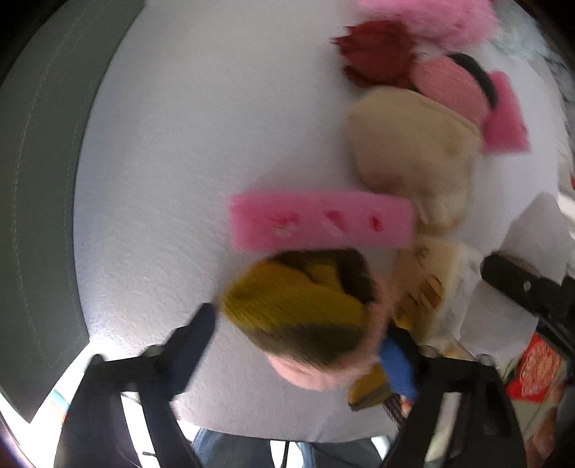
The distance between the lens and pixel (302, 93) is 90 millimeters.
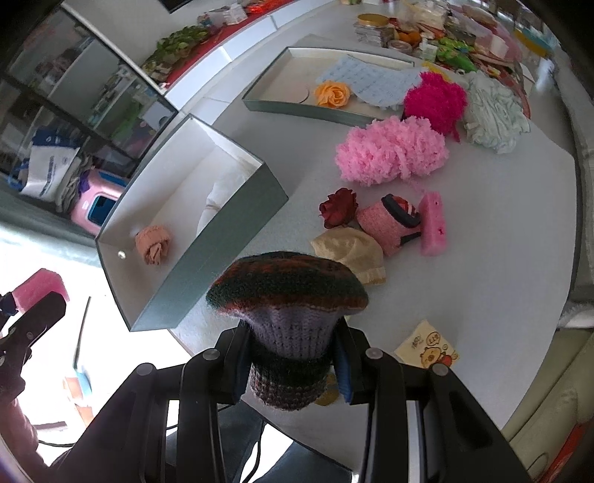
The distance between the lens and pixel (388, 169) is 242 millimeters.
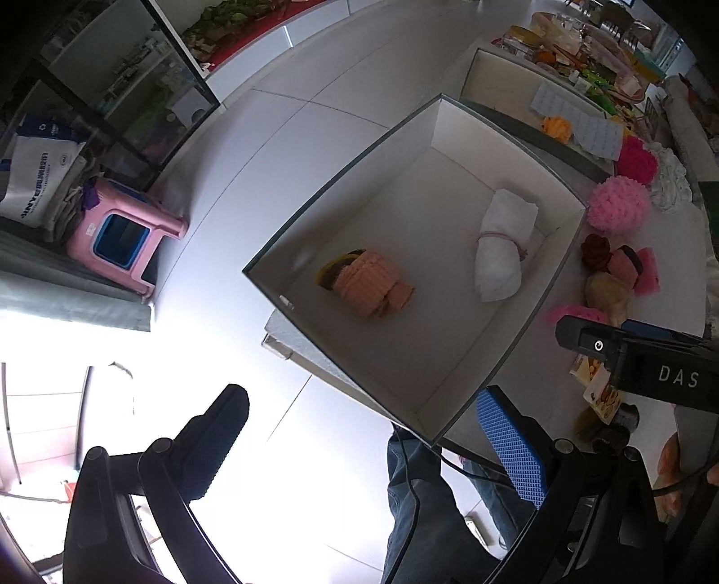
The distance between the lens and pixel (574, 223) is 210 millimeters.
